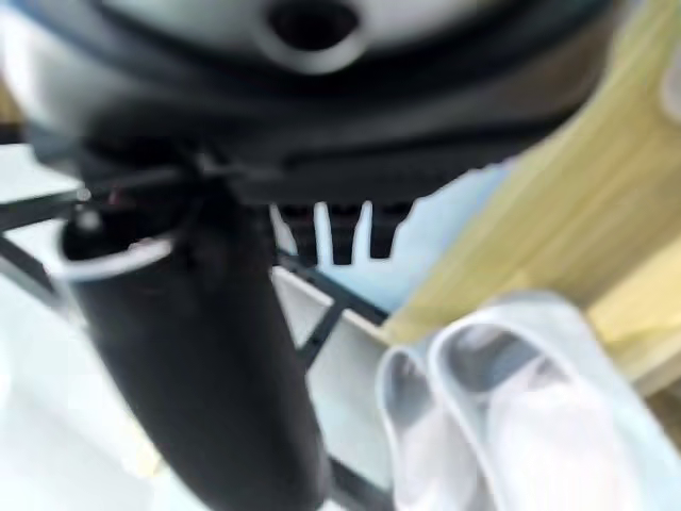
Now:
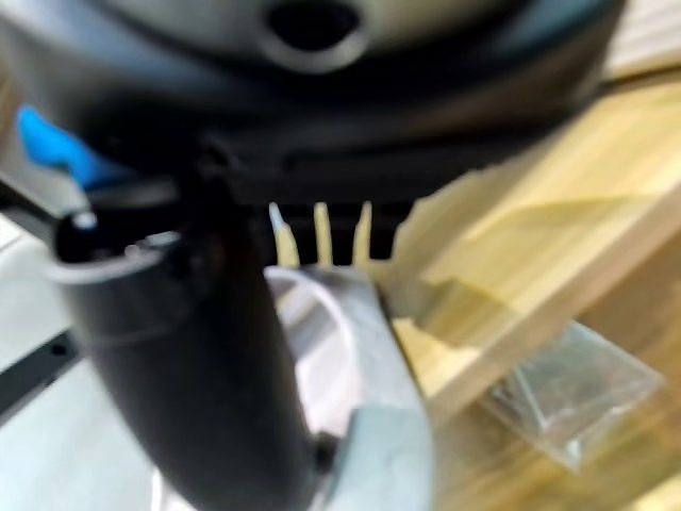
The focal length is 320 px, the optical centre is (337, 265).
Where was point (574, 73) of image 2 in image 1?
on the gripper
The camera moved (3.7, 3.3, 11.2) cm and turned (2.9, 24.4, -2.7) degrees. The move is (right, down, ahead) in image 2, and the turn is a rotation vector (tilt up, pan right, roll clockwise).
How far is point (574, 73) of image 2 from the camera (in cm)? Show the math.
Match in image 1: it moves with the camera, so can't triangulate
Depth by eye ~ 4.9 cm
